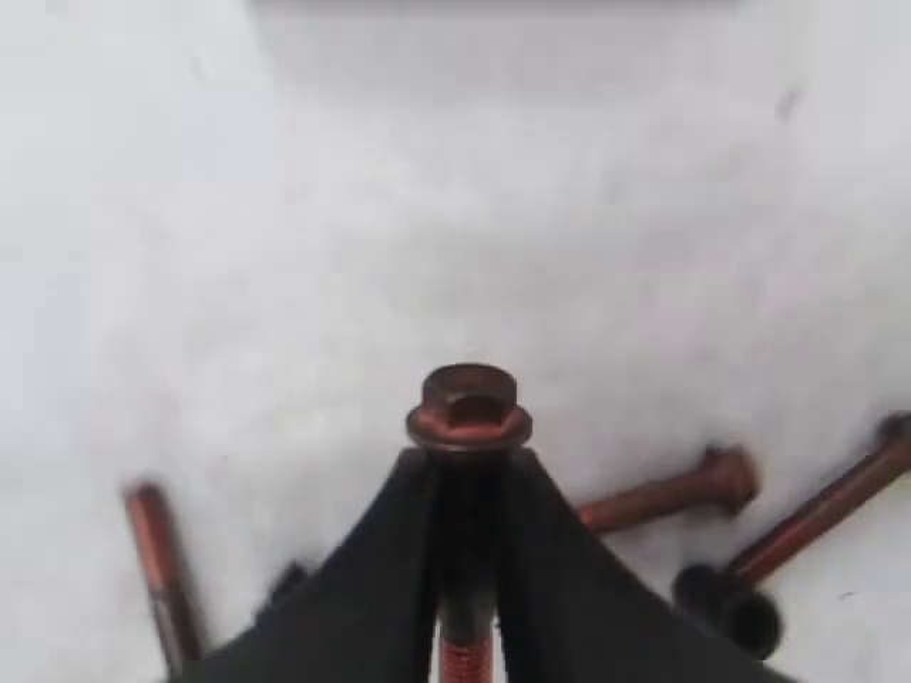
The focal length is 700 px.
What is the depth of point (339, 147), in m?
0.207
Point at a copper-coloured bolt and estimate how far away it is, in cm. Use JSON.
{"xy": [722, 480], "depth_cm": 20.6}
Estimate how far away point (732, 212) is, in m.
0.216
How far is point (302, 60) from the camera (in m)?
0.205
